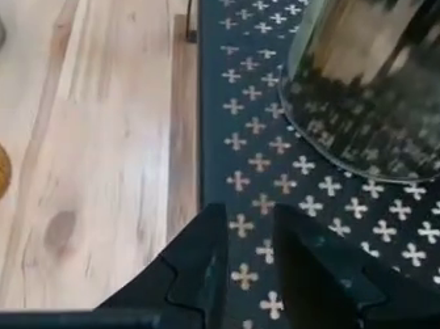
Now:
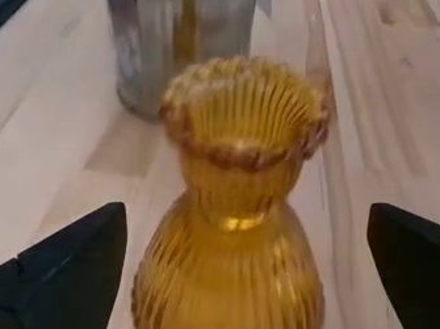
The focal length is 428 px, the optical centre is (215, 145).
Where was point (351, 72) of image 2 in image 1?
[88, 28]
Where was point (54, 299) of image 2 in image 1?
on the gripper
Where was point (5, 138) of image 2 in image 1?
out of view
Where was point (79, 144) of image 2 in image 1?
out of view
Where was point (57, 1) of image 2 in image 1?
out of view
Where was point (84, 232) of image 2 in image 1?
on the gripper
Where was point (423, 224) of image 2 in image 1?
on the gripper
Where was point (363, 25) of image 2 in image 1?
out of view
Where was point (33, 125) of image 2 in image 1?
out of view
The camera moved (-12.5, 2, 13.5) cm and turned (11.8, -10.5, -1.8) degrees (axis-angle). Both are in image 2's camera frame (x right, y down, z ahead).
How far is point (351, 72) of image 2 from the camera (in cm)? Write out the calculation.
Match in image 1: (88, 28)
Lens distortion: small
Without the rotation = (88, 28) rotated by (-11.8, 10.5, 1.8) degrees = (175, 119)
Parallax in x = 175 − 351 = -176 px
Pixels from centre = 175 − 215 = -40 px
Depth = (focal length × move right − pixels from centre × move ahead) / parallax = (428 × (-12.5) − (-40) × 13.5) / (-176) = (-5350 − (-540)) / (-176) = -4810 / (-176) = 27.3 cm
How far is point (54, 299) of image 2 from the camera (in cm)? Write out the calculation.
Match in image 1: it moves with the camera, so can't triangulate
Depth ≈ 6.7 cm
